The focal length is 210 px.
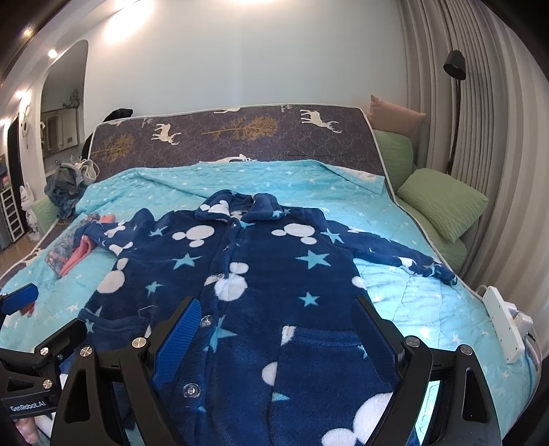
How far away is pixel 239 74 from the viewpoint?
3.593 feet

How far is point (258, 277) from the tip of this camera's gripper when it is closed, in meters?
0.16

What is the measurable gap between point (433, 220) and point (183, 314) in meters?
0.97

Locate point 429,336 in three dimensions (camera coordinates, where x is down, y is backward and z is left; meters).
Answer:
(0.151, -0.245, -0.241)

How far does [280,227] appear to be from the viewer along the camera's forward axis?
1.406 ft

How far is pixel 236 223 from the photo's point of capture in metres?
0.43

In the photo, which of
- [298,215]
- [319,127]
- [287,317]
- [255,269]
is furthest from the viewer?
[319,127]

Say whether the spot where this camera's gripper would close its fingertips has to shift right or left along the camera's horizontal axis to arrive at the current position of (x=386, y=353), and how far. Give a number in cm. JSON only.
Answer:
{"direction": "right", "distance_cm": 4.3}

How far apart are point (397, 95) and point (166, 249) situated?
178.3cm

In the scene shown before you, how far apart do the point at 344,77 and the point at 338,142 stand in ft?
2.04

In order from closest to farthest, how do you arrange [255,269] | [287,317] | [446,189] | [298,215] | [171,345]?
[171,345] → [287,317] → [255,269] → [298,215] → [446,189]

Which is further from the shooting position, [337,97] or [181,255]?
[337,97]

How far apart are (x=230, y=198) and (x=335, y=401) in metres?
0.51

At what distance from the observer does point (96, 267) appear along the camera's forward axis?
311 millimetres

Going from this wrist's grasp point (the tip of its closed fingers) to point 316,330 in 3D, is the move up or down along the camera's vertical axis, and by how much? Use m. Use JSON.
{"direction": "down", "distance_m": 0.057}

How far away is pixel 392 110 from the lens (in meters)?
1.00

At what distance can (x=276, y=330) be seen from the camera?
20.7 cm

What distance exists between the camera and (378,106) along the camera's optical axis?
3.322 feet

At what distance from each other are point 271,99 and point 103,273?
1.38 meters

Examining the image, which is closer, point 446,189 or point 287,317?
point 287,317

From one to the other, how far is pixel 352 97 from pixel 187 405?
1.66 meters

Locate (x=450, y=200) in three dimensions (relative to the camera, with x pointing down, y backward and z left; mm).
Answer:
(-175, -696, -771)

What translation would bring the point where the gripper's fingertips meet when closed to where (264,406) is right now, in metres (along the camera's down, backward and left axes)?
(0.104, -0.010, 0.011)

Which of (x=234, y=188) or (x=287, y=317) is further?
(x=234, y=188)

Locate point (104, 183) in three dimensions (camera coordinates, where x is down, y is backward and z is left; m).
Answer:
(-0.336, -0.924, 1.017)

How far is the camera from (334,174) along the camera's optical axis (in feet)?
3.13

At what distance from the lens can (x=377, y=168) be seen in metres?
1.01
